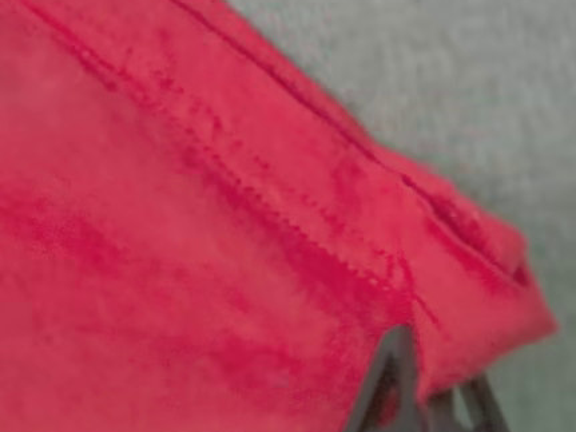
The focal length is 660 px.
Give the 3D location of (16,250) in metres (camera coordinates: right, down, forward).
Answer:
(-0.049, 0.007, 0.130)

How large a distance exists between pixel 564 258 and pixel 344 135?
0.141 ft

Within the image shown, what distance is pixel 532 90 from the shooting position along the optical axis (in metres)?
0.107

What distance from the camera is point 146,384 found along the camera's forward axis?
4.79 inches

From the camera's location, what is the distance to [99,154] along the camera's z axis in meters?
0.122

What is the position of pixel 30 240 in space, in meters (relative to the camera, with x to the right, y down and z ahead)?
(-0.046, 0.005, 0.130)

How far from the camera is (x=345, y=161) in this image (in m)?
0.113

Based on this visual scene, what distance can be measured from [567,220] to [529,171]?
0.41 inches

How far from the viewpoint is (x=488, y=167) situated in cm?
10.9

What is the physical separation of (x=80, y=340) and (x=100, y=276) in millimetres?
12

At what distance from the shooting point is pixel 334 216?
113 mm

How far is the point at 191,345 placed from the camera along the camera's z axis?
0.394ft

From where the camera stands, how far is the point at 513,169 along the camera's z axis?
0.353ft

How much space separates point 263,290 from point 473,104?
0.158 feet

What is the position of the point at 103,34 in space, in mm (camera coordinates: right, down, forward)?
(-30, -30, 123)

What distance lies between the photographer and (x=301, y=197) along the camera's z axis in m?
0.116
